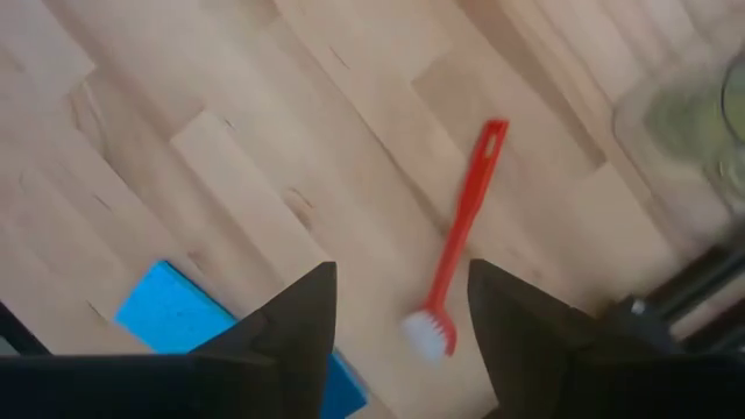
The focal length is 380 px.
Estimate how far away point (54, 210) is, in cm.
31.0
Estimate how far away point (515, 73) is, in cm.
30.0
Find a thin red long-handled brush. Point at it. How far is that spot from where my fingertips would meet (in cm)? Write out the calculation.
Where the fingertips would meet: pixel (406, 276), depth: about 10.9 cm
Thin red long-handled brush: pixel (458, 247), depth: about 29.7 cm
Ahead = object depth - fingertip depth = 29.7 - 10.9 = 18.8 cm
Right of the fingertips: about 5.9 cm
Down from the fingertips: about 0.9 cm
Distance = sqrt(ahead^2 + right^2 + down^2) = sqrt(18.8^2 + 5.9^2 + 0.9^2) = 19.7 cm
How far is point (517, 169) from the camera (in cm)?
30.9
